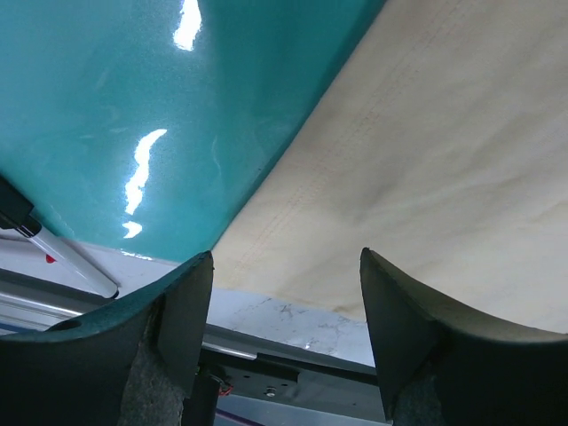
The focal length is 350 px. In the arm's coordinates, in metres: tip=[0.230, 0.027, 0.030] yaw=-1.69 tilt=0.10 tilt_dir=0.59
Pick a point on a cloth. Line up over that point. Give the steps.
Cloth: at (429, 159)
Going straight down, the gripper lands at: (288, 222)
Offset right in the picture ≈ 0.055 m
Offset up in the picture ≈ 0.040 m
Picture right, in the arm's axes = (cos(yaw), sin(yaw)) = (cos(-1.69), sin(-1.69)) = (-0.119, -0.993)
Picture up, in the arm's axes = (-sin(yaw), cos(yaw)) = (0.993, -0.119)
Move = offset right × picture right + offset up × picture up = 0.055 × (-0.119, -0.993) + 0.040 × (0.993, -0.119) = (0.033, -0.059) m
Goal = tip + move = (0.230, 0.027) + (0.033, -0.059) = (0.263, -0.032) m
Distance to move = √(0.033² + (-0.059)²) = 0.068 m
Lined up already (within 0.02 m)? 0.068 ≥ 0.02, so no
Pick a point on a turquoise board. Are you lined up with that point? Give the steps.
Turquoise board: at (148, 111)
Going straight down, the gripper lands at: (288, 222)
Offset right in the picture ≈ -0.048 m
Offset up in the picture ≈ 0.059 m
Picture right, in the arm's axes = (cos(yaw), sin(yaw)) = (cos(-1.69), sin(-1.69)) = (-0.119, -0.993)
Picture up, in the arm's axes = (-sin(yaw), cos(yaw)) = (0.993, -0.119)
Move = offset right × picture right + offset up × picture up = -0.048 × (-0.119, -0.993) + 0.059 × (0.993, -0.119) = (0.064, 0.041) m
Goal = tip + move = (0.230, 0.027) + (0.064, 0.041) = (0.294, 0.068) m
Distance to move = √(0.064² + 0.041²) = 0.076 m
Lined up (within 0.02 m)? 0.076 ≥ 0.02, so no
